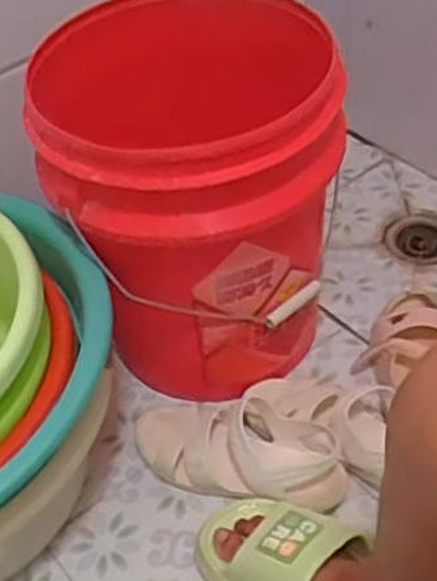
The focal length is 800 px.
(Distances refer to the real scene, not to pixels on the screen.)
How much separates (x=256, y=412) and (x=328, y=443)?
0.09m

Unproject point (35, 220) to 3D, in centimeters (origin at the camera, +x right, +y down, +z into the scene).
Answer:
(-20.3, -7.8, 88.9)

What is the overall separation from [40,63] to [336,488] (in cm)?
55.1

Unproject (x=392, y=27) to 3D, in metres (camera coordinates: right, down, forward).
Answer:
(0.259, -0.392, 1.213)

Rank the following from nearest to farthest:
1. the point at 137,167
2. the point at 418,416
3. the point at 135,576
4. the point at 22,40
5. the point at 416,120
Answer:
the point at 418,416
the point at 137,167
the point at 135,576
the point at 416,120
the point at 22,40

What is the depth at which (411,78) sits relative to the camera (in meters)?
1.26

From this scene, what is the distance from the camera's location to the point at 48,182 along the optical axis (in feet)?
2.64

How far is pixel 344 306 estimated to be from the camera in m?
1.08

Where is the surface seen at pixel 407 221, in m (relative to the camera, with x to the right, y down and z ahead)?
(0.288, -0.104, 1.224)

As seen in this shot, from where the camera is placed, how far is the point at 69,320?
81.9 cm

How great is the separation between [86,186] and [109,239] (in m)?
0.06

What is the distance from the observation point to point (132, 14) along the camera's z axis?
0.88 meters

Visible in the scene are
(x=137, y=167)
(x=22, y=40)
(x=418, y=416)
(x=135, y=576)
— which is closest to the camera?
(x=418, y=416)

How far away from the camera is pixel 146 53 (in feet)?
2.98

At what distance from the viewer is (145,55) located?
90.9 centimetres

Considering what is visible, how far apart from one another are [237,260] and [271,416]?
19.8 centimetres

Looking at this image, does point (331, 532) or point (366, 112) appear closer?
point (331, 532)

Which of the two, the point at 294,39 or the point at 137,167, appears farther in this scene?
the point at 294,39

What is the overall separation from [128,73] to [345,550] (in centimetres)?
56.6

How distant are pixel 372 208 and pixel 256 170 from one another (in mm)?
582

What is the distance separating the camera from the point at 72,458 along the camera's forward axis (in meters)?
0.76

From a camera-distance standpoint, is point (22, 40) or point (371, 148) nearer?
point (371, 148)

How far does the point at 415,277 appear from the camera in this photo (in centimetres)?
111.4
